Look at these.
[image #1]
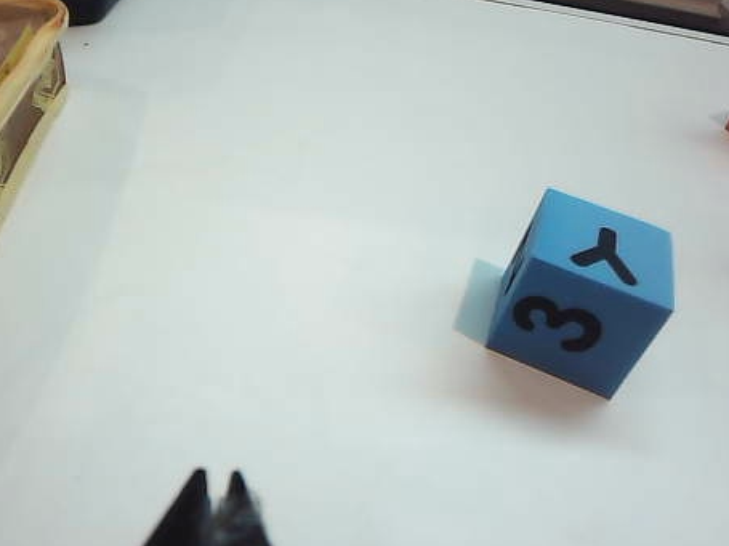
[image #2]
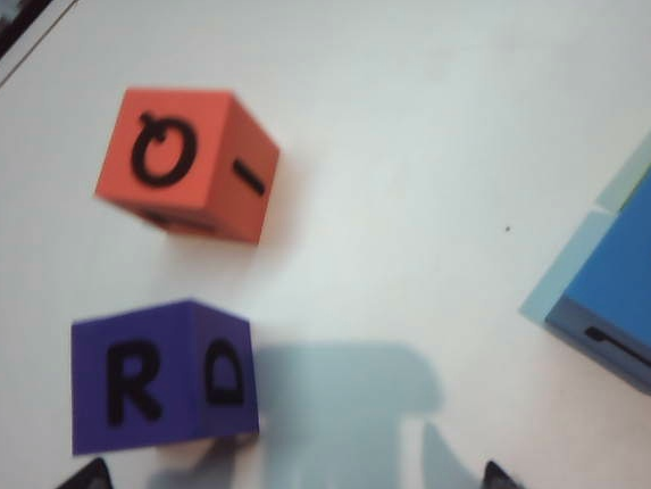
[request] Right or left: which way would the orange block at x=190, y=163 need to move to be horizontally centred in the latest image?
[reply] right
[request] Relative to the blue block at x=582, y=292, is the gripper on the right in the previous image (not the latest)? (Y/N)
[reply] N
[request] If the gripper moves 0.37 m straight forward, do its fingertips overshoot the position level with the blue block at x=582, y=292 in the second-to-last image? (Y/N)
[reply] Y
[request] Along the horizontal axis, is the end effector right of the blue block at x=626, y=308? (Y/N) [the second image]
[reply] N
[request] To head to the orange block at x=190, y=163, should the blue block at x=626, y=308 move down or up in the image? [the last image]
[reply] up
